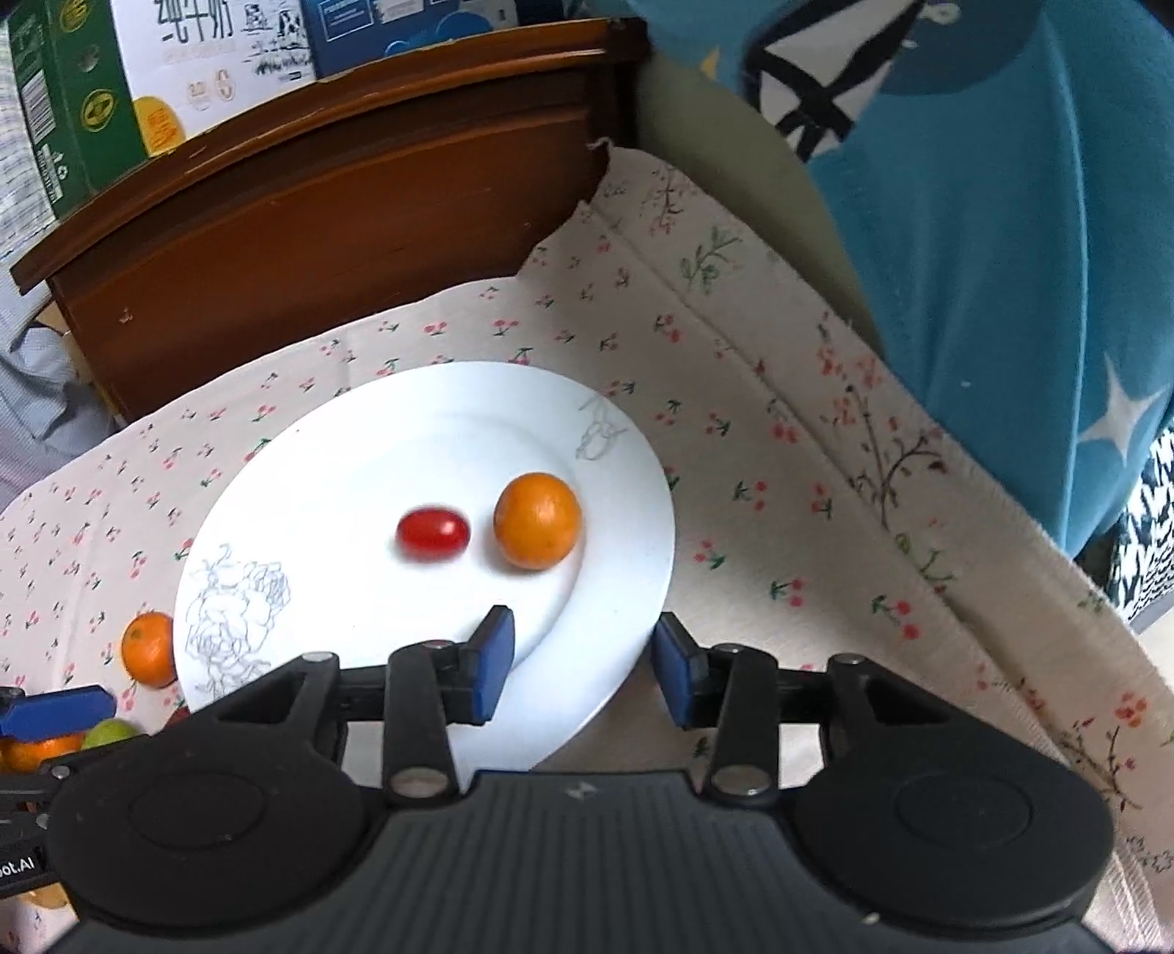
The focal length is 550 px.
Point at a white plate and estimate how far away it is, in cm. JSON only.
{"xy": [295, 564], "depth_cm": 17.9}
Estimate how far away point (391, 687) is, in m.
0.08
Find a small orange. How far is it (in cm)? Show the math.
Pixel: (536, 514)
Endpoints: (537, 472), (537, 569)
Span in the image = 569 − 472 = 97 px
Real span ≈ 3.0 cm
Depth = focal length × real span ÷ span in the image = 550 × 3.0 ÷ 97 = 17.0 cm
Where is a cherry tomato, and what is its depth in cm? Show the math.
Pixel: (430, 531)
Endpoints: (396, 533), (470, 533)
Span in the image = 470 − 396 = 74 px
Real span ≈ 2.5 cm
Depth = focal length × real span ÷ span in the image = 550 × 2.5 ÷ 74 = 18.6 cm
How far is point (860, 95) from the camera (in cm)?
9.5
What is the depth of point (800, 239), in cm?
14.9
